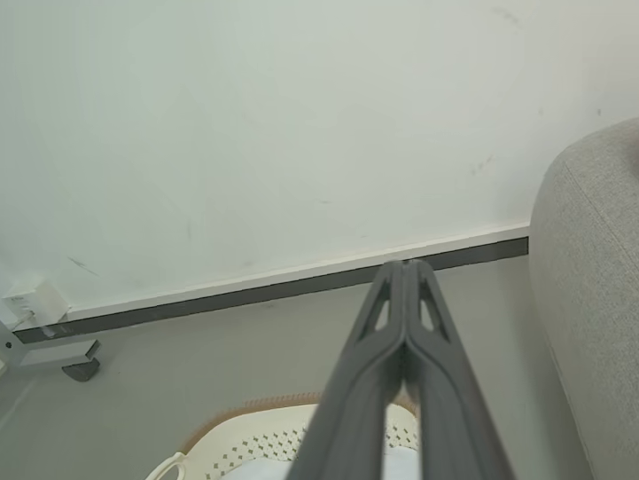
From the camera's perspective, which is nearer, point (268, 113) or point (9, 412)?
point (268, 113)

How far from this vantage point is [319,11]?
2.063 ft

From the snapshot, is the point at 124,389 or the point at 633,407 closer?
the point at 633,407

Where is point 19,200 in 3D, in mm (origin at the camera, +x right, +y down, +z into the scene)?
(-558, -75, 932)

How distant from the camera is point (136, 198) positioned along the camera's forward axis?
2.886ft

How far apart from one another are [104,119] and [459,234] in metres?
0.636

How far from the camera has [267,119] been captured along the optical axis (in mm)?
738

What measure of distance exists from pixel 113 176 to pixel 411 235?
544 millimetres

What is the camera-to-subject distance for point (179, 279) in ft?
3.216

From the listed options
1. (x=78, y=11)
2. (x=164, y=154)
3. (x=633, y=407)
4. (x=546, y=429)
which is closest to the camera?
(x=633, y=407)

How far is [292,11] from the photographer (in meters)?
0.637

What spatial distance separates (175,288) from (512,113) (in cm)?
75.8

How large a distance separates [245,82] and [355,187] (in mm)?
239

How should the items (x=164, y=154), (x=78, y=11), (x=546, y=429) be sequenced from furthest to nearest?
(x=164, y=154) > (x=78, y=11) > (x=546, y=429)

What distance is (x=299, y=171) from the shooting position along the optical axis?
0.782m

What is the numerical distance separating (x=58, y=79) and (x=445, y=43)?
0.608 meters

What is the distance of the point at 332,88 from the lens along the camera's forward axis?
68.8 centimetres

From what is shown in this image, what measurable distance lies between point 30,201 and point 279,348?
54.7cm

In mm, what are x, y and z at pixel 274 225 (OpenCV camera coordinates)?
(-83, -27, 858)

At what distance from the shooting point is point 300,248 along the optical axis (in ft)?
2.876

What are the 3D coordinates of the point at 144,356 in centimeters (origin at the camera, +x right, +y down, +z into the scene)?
(-34.8, 23.5, 96.1)

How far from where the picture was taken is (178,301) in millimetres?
1004

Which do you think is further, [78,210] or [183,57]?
[78,210]
